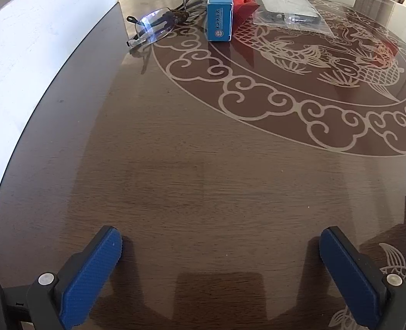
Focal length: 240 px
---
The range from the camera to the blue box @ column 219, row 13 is 17.7 centimetres.
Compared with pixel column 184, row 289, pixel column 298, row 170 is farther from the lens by 2.9 centimetres.
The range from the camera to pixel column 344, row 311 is 8.8 centimetres.
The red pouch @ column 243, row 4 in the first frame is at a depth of 19.3 centimetres.
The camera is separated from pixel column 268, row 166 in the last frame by 13.5 centimetres.
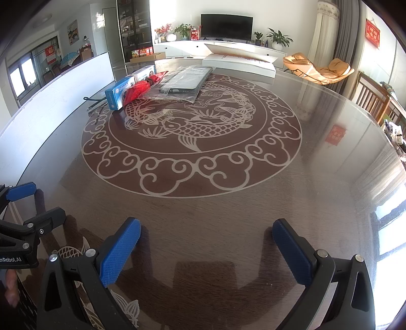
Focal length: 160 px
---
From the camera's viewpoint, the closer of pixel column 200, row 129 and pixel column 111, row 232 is pixel column 111, row 232.
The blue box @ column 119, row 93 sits 20.4 centimetres from the camera.
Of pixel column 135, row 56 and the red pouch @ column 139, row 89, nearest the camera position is the red pouch @ column 139, row 89.
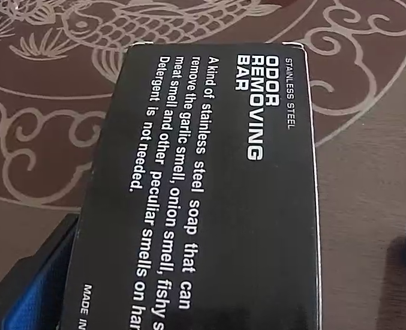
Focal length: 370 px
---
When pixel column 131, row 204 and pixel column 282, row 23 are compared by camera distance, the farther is pixel column 282, row 23.
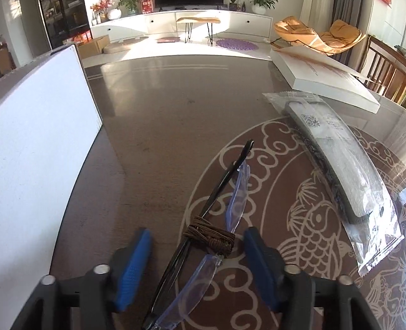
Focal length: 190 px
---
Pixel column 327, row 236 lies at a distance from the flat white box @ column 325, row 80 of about 26.1 centimetres.
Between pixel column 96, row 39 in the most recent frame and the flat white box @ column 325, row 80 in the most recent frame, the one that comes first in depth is the flat white box @ column 325, row 80 in the most recent frame.
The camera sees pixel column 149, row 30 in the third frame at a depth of 17.0 centimetres.
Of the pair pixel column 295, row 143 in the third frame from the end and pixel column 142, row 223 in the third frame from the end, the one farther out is pixel column 295, row 143 in the third frame from the end.
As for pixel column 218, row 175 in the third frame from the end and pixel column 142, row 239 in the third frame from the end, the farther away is pixel column 218, row 175 in the third frame from the end.
